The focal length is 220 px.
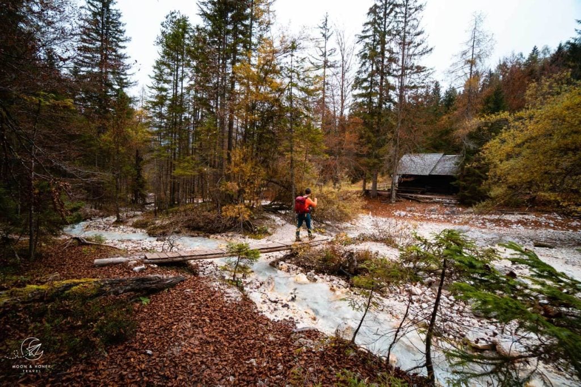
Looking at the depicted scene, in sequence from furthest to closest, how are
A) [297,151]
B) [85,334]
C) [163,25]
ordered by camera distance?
[163,25], [297,151], [85,334]

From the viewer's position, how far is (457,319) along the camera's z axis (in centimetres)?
502

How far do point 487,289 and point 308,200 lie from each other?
664cm

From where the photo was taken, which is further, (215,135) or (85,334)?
(215,135)

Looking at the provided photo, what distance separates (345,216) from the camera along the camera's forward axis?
12852 mm

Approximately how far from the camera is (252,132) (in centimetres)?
1280

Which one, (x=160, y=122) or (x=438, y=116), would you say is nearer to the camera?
(x=160, y=122)

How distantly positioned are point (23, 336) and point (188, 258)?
12.6 feet

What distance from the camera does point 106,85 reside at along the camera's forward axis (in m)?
6.09

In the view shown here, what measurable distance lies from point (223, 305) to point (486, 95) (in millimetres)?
30966

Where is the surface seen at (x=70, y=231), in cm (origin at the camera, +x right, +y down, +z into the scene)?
(-1231, 214, 1248)

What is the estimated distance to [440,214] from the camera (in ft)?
57.1

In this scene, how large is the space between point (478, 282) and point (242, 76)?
39.2 ft

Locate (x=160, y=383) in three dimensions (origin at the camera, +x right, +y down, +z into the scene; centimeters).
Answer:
(-162, 236, 278)

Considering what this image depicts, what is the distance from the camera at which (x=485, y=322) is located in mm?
4977

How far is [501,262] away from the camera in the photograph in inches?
335

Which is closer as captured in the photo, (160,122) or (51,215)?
(51,215)

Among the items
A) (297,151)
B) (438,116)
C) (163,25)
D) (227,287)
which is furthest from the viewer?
(438,116)

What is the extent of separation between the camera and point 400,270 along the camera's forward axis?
3076mm

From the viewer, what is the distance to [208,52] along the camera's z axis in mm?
12602

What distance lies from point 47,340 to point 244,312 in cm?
283

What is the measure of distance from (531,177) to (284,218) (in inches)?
488

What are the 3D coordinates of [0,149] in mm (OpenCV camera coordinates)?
(-6835, -1036, 5250)
